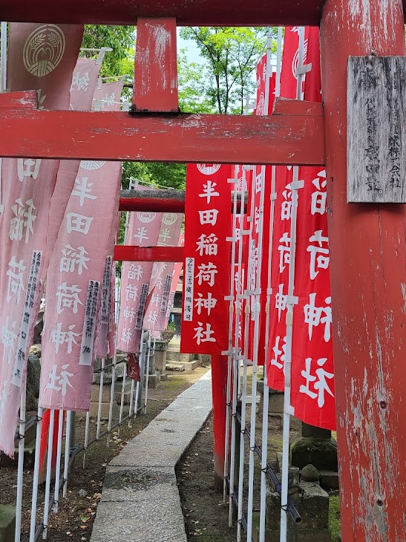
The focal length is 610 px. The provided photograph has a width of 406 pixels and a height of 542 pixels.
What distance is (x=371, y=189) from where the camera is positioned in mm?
2652

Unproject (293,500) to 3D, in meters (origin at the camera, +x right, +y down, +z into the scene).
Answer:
(0.73, 1.84, 4.85)

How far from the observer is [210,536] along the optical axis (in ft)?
18.9

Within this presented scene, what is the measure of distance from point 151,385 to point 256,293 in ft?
38.1

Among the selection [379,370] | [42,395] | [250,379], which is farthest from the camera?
[250,379]

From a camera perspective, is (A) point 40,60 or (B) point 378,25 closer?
(B) point 378,25

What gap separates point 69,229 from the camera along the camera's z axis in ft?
16.8

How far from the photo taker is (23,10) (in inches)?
122

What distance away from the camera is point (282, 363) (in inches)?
142

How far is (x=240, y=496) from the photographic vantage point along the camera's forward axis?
5.10 metres

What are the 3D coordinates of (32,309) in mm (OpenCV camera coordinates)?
(-1036, 232, 3642)

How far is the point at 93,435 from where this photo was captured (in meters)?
9.87

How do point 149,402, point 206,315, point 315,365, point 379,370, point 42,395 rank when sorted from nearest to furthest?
point 379,370, point 315,365, point 42,395, point 206,315, point 149,402

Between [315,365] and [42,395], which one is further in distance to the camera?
[42,395]

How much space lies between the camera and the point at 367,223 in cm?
270

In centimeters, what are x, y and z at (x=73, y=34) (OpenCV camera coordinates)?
(-75, -136, 349)

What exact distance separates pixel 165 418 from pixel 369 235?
9243mm

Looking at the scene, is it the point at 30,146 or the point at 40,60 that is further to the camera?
the point at 40,60

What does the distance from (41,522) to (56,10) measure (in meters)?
4.50

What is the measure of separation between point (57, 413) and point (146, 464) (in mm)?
2484

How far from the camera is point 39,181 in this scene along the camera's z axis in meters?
3.66

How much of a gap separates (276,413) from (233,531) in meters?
6.43

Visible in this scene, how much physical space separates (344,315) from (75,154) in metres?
1.49
